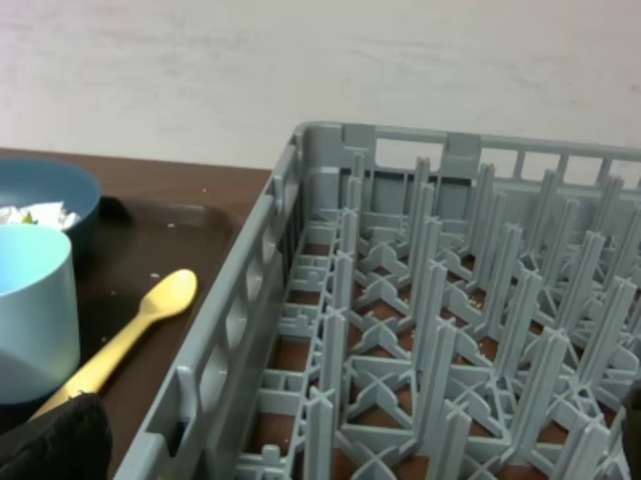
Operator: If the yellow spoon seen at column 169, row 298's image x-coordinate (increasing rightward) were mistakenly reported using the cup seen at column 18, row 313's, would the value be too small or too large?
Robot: too small
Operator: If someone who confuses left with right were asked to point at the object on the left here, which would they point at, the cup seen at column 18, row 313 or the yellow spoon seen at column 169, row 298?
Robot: the yellow spoon
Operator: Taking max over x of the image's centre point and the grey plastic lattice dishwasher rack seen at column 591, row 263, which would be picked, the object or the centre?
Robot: the object
